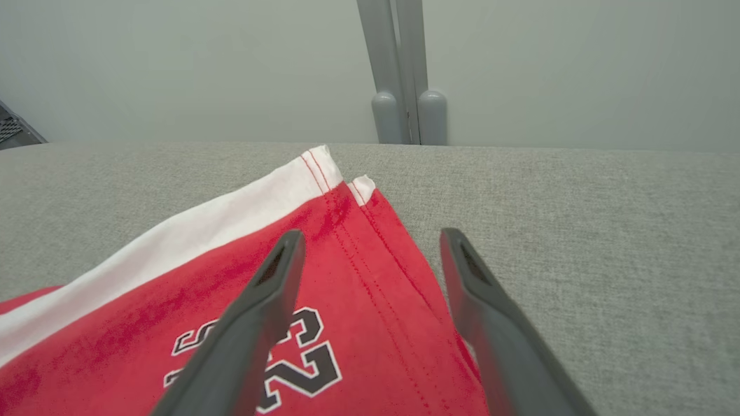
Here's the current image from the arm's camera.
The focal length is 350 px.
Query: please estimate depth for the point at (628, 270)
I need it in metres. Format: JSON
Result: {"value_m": 0.157}
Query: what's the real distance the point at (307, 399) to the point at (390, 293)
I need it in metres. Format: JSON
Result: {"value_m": 0.058}
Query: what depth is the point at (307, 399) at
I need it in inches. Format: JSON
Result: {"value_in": 5.3}
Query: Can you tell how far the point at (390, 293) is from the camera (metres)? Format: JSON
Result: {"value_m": 0.166}
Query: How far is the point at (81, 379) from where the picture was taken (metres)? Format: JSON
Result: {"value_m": 0.142}
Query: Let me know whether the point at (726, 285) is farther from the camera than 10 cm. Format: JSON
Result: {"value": true}
